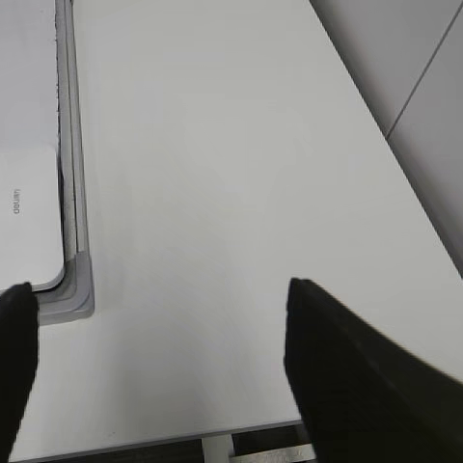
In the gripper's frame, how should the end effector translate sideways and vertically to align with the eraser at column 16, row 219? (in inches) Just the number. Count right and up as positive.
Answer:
-4.1, -3.1
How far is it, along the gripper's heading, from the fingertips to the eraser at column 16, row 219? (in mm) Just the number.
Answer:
226
